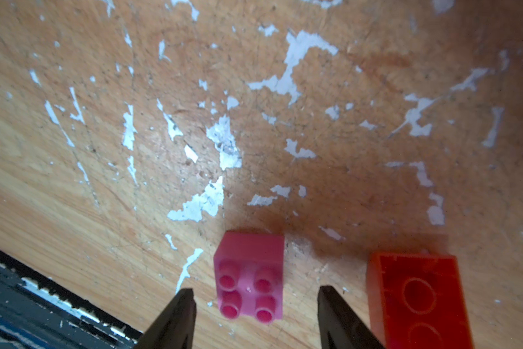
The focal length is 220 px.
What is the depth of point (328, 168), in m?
0.098
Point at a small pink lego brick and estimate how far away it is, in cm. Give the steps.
Pixel: (248, 258)
Opposite edges: (215, 276), (282, 278)
Span in pixels = sqrt((282 - 215)**2 + (278 - 276)**2) = 67 px
True span ~ 3.0 cm
Depth = focal length * true span / span in pixels = 220 * 3.0 / 67 = 9.9 cm
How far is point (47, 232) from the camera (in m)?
0.140
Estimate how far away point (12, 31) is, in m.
0.102
